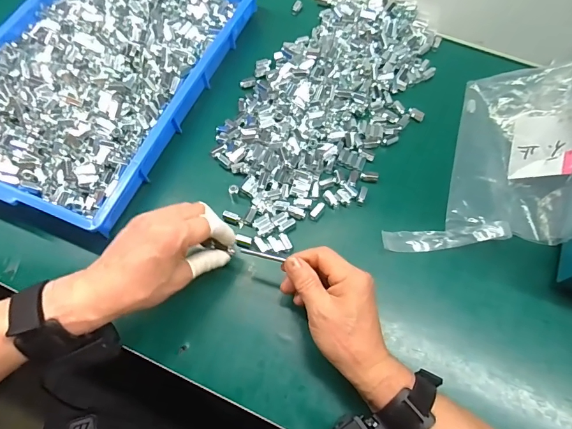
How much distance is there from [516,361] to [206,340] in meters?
0.321

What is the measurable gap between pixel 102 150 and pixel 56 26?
7.87 inches

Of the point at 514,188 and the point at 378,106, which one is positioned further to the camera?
the point at 378,106

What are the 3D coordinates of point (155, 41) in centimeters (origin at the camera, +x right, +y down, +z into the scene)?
(-16.8, -22.2, 52.1)

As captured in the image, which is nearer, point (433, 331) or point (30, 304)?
point (30, 304)

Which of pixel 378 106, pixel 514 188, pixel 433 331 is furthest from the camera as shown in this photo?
pixel 378 106

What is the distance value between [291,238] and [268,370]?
146 millimetres

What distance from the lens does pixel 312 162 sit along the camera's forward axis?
0.483 meters

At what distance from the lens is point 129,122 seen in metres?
0.475

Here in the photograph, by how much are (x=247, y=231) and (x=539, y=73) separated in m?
0.408

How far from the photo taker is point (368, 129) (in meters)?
0.513

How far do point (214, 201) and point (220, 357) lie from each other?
0.184m

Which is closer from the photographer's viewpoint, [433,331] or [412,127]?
[433,331]

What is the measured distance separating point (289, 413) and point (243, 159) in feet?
0.960

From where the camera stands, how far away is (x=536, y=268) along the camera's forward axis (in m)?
0.440

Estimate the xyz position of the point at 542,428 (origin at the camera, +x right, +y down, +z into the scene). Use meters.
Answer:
(0.246, 0.205, 0.363)

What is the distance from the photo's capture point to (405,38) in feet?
1.856

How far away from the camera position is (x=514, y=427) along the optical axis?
0.365 meters

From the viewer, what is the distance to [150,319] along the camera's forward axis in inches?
16.23

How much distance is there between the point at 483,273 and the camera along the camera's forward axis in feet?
1.442

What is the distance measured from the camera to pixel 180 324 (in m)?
0.417

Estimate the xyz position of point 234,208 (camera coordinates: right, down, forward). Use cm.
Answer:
(-6.2, -0.6, 47.6)

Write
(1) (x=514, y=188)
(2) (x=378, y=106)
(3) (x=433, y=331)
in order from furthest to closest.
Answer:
(2) (x=378, y=106) → (1) (x=514, y=188) → (3) (x=433, y=331)
